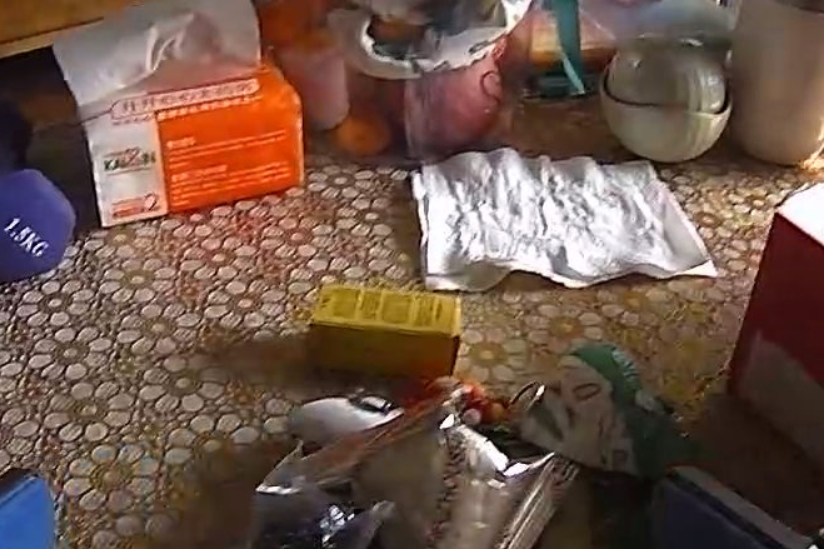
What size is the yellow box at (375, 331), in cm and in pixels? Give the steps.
Physical size ≈ 7.1 cm
Opposite edges: (310, 326), (459, 339)
Size in pixels = √((459 - 310)² + (339 - 326)²) = 150 px
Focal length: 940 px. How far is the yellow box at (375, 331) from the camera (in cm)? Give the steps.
Distance = focal length × physical size / size in pixels = 940 × 7.1 / 150 = 44.5 cm
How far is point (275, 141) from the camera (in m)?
0.571
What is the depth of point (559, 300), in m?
0.511
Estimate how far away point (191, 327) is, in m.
0.493
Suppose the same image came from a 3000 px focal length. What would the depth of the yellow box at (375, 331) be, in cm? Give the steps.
Distance = focal length × physical size / size in pixels = 3000 × 7.1 / 150 = 142.0 cm
